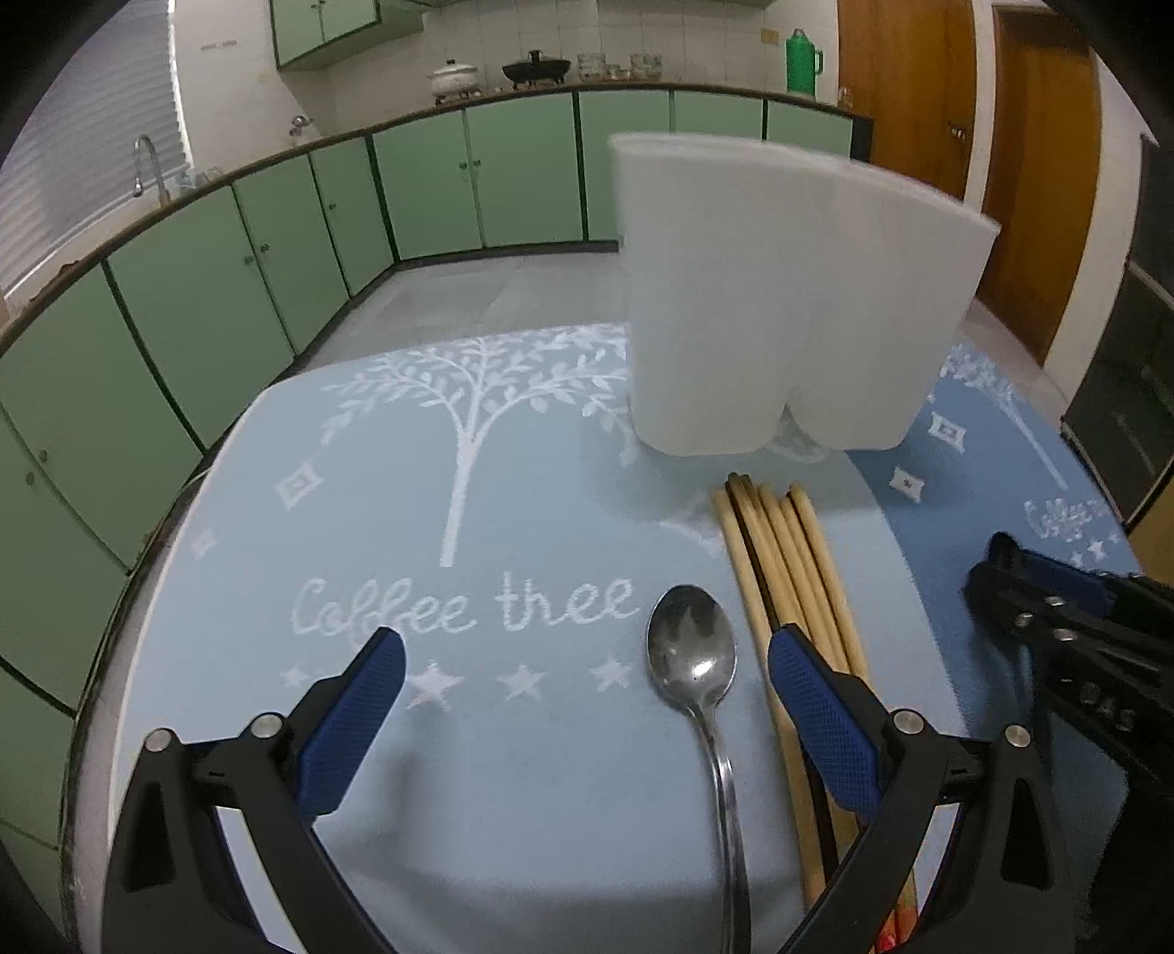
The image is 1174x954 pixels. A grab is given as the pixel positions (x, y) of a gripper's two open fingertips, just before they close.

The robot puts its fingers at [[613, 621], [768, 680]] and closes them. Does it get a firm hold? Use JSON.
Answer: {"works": true}

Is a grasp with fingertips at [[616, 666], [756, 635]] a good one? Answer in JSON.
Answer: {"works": true}

